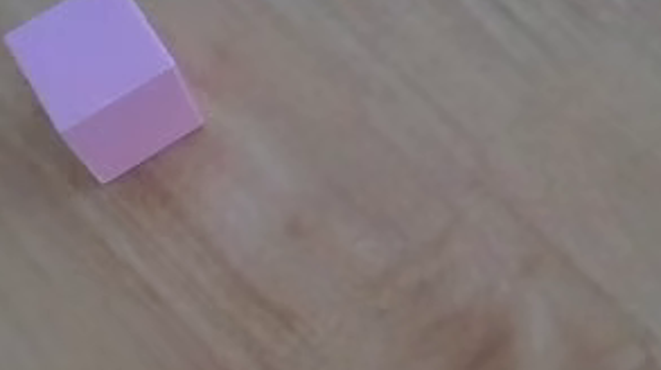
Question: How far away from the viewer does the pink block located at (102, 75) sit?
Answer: Around 7.8 in.

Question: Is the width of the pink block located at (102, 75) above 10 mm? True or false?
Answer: true

